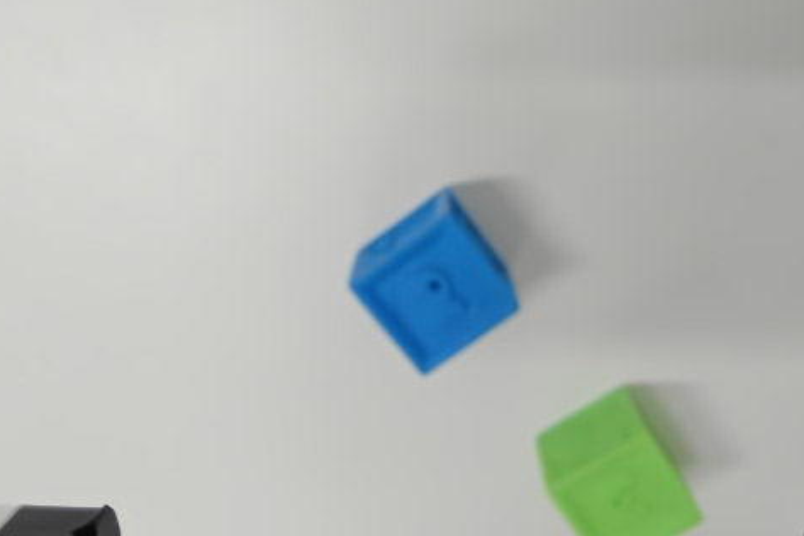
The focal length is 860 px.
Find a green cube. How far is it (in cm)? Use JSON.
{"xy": [619, 480], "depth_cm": 39.7}
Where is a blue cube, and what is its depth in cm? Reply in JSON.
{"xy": [433, 280], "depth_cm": 36.2}
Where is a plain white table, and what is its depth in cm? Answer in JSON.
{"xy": [145, 204], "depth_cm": 39.7}
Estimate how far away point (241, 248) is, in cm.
40.5
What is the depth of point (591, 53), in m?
0.381
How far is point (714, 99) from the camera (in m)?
0.390
